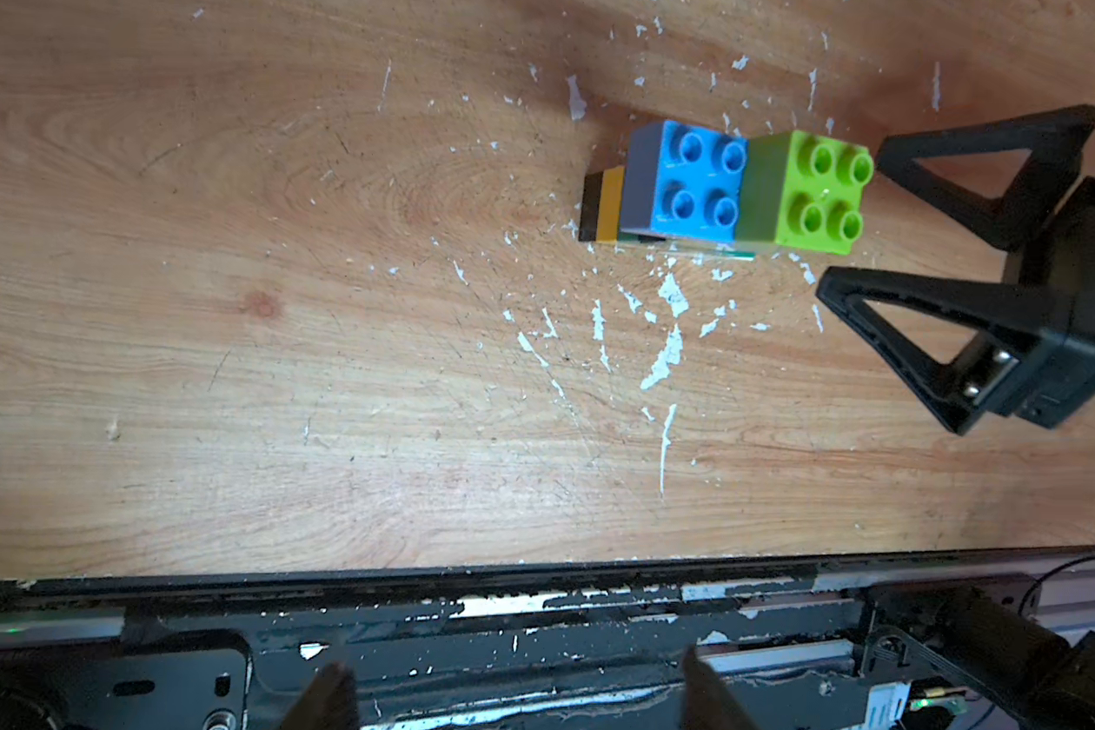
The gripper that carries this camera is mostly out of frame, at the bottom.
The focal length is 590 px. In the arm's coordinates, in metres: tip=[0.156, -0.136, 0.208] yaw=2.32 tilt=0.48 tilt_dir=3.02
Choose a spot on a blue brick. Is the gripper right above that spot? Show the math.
Blue brick: pixel (686, 162)
Going straight down, the gripper lands at: (356, 405)
Error right in the picture ~ 0.089 m
Error up in the picture ~ 0.091 m
Picture right, in the arm's axes = (cos(yaw), sin(yaw)) = (cos(2.32), sin(2.32)) = (-0.681, 0.732)
Picture up, in the arm's axes = (-sin(yaw), cos(yaw)) = (-0.732, -0.681)
Move = error right * picture right + error up * picture up = 0.089 * (-0.681, 0.732) + 0.091 * (-0.732, -0.681) = (-0.127, 0.003) m
Goal = tip + move = (0.156, -0.136) + (-0.127, 0.003) = (0.029, -0.133) m
Distance to move = sqrt((-0.127)**2 + 0.003**2) = 0.127 m
Lined up (within 0.02 m)? 0.127 >= 0.02, so no
